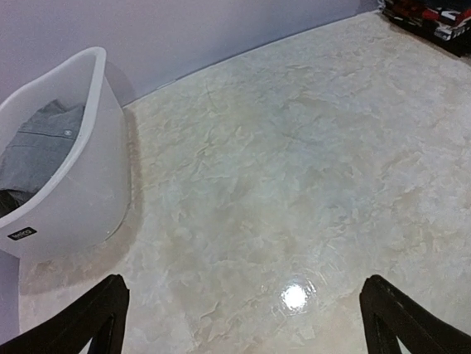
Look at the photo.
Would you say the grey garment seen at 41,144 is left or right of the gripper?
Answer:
left
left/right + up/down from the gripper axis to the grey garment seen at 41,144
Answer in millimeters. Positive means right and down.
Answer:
[-293, 47]
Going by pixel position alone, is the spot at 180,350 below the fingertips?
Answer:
yes
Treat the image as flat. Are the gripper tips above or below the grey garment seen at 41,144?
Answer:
below
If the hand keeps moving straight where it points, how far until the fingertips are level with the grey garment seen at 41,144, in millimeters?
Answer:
247
